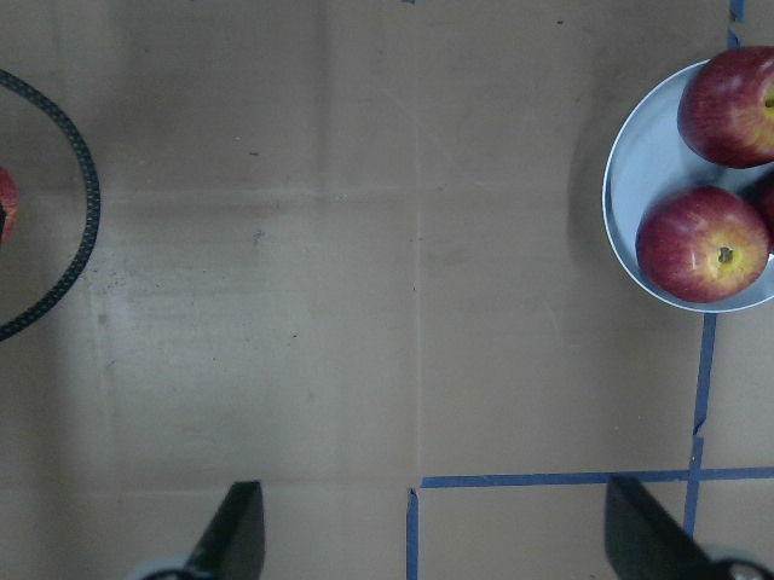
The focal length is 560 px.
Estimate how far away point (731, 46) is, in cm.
40.7
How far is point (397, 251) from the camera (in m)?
0.433
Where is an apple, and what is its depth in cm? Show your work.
Position in the image: (727, 102)
Opposite edges: (725, 52), (725, 164)
Size in pixels = 164 - 52 = 112 px
True size ≈ 7.1 cm
Distance from the camera = focal length · true size / size in pixels = 560 · 7.1 / 112 = 35.5 cm
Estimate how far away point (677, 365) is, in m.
0.455
